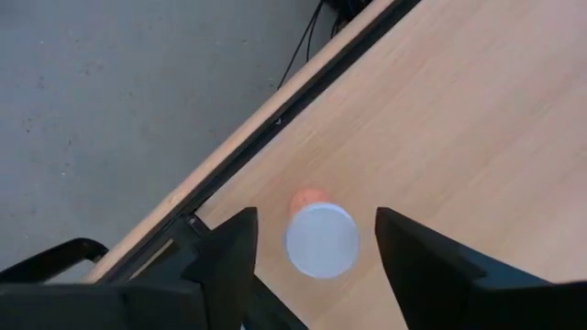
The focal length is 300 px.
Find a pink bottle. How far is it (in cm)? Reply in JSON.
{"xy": [320, 236], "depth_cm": 10.2}
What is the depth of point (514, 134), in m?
0.161
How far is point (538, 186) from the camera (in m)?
0.164
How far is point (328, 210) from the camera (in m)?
0.102
